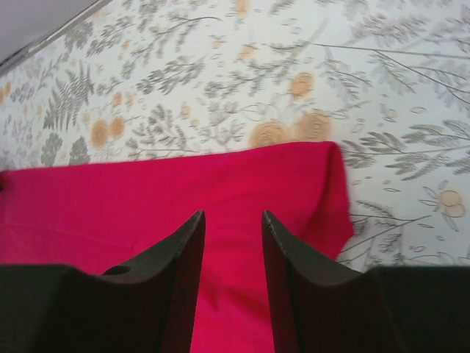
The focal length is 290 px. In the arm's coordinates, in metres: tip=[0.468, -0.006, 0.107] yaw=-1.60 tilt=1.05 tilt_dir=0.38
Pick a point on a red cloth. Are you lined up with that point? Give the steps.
Red cloth: at (89, 217)
Where the gripper would land if lowered straight down: (302, 209)
Error right in the image: about -0.305 m
Error up in the image: about -0.021 m
Image right, in the arm's axes = (cos(yaw), sin(yaw)) = (cos(-1.60), sin(-1.60)) = (-0.029, -1.000)
Image up, in the arm's axes = (-sin(yaw), cos(yaw)) = (1.000, -0.029)
Move = error right * image right + error up * image up = -0.305 * (-0.029, -1.000) + (-0.021) * (1.000, -0.029) = (-0.012, 0.306) m
Target = tip + move = (0.468, -0.006) + (-0.012, 0.306) = (0.456, 0.300) m
Length of the move = sqrt((-0.012)^2 + 0.306^2) = 0.306 m
Lined up (within 0.02 m)? 0.306 >= 0.02, so no
